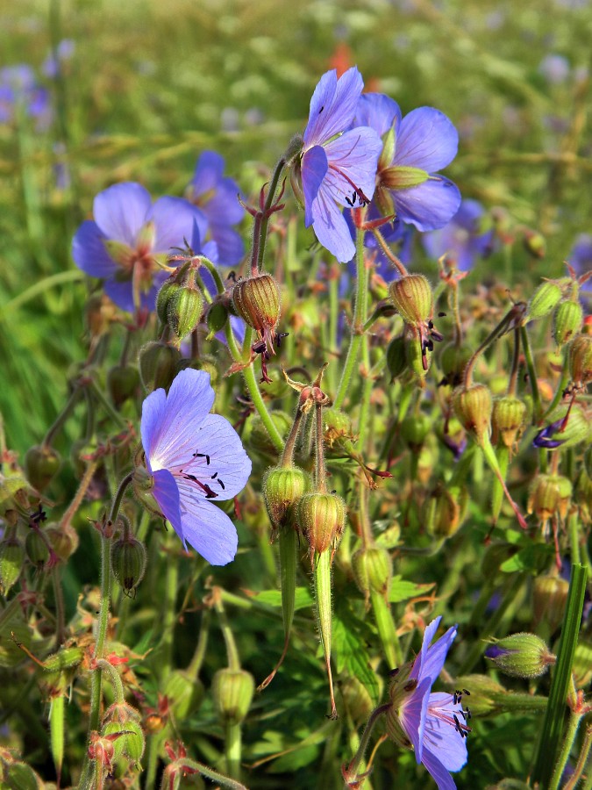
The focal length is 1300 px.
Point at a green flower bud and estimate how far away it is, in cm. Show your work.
Position in the image: (520, 655)
Edge pixels: (486, 650), (555, 659)
Apparent size = sqrt((555 - 486)^2 + (659 - 650)^2) = 70 px
Physical size: about 1.4 cm
Depth = focal length * physical size / apparent size = 1300 * 1.4 / 70 = 26.0 cm
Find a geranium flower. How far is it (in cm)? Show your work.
Position in the image: (193, 463)
Edge pixels: (175, 377), (216, 563)
Apparent size = sqrt((216 - 175)^2 + (563 - 377)^2) = 190 px
Physical size: about 3.5 cm
Depth = focal length * physical size / apparent size = 1300 * 3.5 / 190 = 23.9 cm
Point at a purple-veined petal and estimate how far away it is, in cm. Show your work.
Position in the image: (177, 420)
Edge pixels: (153, 470), (198, 370)
Apparent size = sqrt((198 - 153)^2 + (470 - 370)^2) = 110 px
Physical size: about 2.0 cm
Depth = focal length * physical size / apparent size = 1300 * 2.0 / 110 = 23.6 cm
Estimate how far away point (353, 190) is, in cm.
25.8
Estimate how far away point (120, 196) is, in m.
0.31
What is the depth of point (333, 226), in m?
0.25
